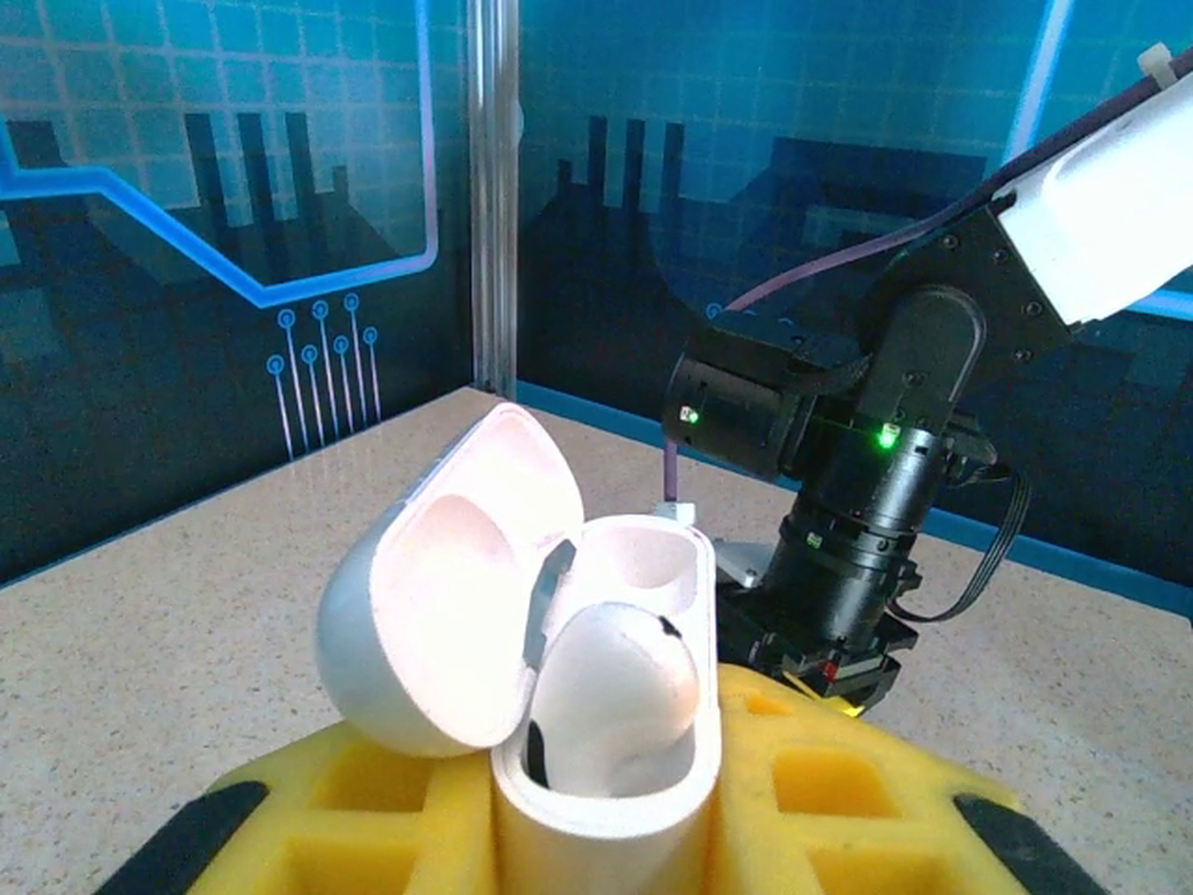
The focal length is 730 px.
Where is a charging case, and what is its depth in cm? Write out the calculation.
Pixel: (450, 606)
Opposite edges: (404, 497), (705, 823)
Apparent size = √((705 - 404)² + (823 - 497)²) = 444 px
Physical size ≈ 4.3 cm
Depth = focal length × physical size / apparent size = 730 × 4.3 / 444 = 7.1 cm
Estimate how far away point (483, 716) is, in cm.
7.0
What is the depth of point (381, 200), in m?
0.70
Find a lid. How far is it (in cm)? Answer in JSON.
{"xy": [420, 633], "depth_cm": 6.8}
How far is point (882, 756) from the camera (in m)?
0.07
